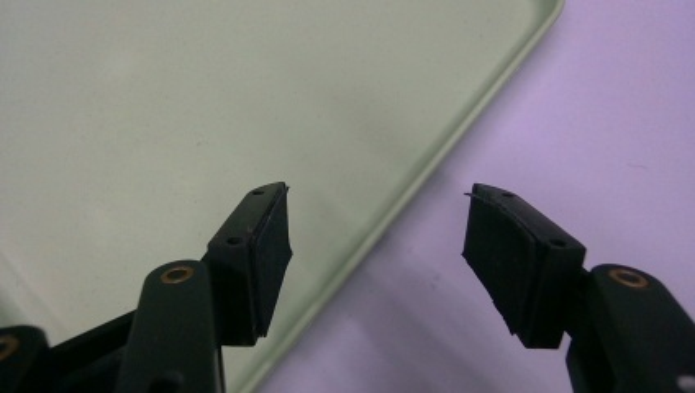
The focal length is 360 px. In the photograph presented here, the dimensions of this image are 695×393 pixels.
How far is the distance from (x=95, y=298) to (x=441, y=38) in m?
0.181

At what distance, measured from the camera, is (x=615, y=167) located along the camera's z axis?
139mm

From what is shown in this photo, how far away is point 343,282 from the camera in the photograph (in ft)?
0.425

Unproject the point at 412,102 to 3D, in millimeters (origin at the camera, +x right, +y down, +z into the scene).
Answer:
(28, -40, 153)

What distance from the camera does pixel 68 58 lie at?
174mm

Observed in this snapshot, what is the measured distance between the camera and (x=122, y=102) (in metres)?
0.164

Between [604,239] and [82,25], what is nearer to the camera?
[604,239]

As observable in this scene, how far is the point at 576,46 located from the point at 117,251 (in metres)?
0.214

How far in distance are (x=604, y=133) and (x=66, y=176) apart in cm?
22.7

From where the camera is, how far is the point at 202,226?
0.466 feet

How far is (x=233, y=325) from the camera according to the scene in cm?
7.3

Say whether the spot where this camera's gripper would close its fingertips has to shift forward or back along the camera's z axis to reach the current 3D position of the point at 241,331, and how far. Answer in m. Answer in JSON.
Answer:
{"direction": "back", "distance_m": 0.039}

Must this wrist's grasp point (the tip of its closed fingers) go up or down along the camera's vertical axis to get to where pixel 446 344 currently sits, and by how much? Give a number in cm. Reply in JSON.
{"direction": "down", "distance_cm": 4.5}

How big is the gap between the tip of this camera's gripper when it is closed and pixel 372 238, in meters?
0.022

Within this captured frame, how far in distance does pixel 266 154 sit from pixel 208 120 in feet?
0.106

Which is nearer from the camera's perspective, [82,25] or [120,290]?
[120,290]

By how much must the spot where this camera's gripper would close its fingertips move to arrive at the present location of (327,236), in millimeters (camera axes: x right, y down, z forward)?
(-16, 9, 25)

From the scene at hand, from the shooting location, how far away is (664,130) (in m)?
0.142

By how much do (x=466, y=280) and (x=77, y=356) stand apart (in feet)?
0.369

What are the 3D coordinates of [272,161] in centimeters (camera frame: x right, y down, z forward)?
(-3.1, -1.5, 14.9)

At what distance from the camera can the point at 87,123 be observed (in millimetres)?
161

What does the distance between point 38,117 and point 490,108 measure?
0.204 meters

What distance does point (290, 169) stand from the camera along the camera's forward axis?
0.484 ft

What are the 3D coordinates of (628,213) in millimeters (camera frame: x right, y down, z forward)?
(106, 7, 133)

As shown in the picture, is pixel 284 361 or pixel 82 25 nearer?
pixel 284 361
